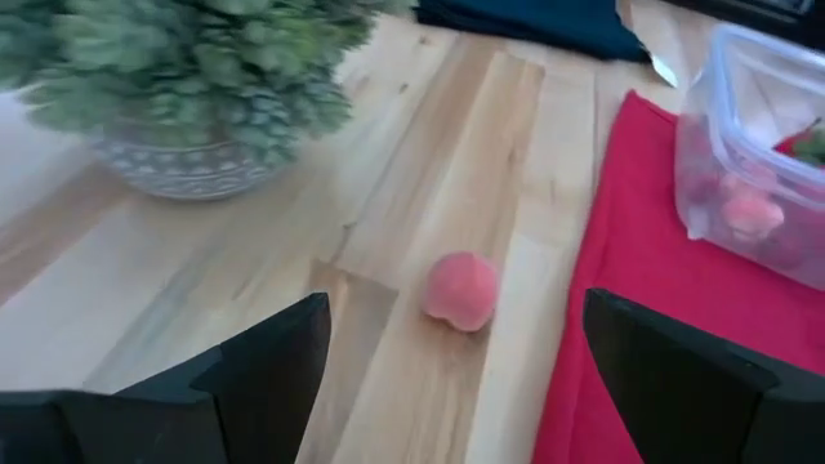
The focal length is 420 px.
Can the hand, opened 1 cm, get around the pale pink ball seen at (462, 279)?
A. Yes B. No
B
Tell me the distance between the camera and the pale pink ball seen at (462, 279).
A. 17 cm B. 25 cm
A
